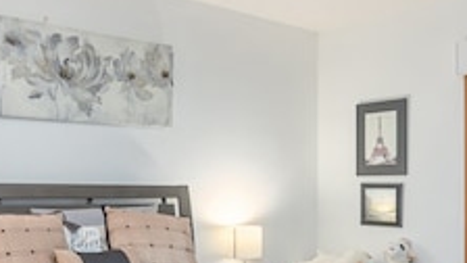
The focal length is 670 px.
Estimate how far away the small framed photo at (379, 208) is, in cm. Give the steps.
Opposite edges: (381, 183), (381, 226)
True size ≈ 28.1 cm
Size in the image = 226 − 183 = 43 px
Distance from the camera = focal length × true size ÷ size in the image = 670 × 28.1 ÷ 43 = 437.8 cm
